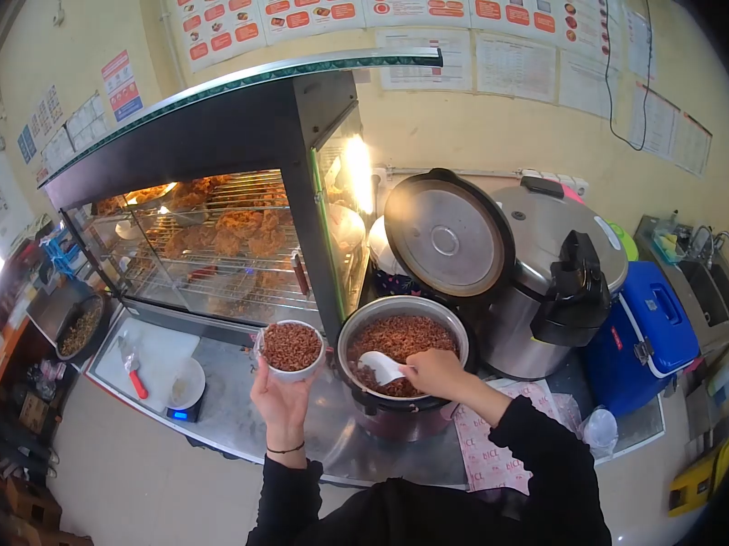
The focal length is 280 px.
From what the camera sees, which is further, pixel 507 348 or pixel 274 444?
pixel 507 348

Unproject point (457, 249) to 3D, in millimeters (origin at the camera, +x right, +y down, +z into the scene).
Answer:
(169, -42, 492)

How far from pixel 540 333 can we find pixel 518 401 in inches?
5.65

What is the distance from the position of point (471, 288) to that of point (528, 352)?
0.241 meters

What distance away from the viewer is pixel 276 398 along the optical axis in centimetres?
32.9

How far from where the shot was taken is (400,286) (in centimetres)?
70.3

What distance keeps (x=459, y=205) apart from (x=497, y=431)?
0.352m

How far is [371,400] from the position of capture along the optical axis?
41.8 cm

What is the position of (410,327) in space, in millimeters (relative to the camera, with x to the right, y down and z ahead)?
(95, 112, 565)

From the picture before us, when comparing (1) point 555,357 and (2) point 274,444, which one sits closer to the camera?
(2) point 274,444

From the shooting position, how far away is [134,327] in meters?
0.798

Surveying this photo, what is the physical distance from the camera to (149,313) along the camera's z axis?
2.572 ft

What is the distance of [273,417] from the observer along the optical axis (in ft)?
1.035

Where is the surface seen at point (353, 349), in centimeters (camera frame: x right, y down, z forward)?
(-1.9, 14.4, 51.7)

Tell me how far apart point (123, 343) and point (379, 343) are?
2.996 feet

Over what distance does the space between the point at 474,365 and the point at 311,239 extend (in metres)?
0.520

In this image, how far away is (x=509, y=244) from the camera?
0.392 meters

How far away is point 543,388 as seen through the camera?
1.815 ft

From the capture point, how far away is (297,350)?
35.6cm

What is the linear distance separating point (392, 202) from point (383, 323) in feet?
0.817
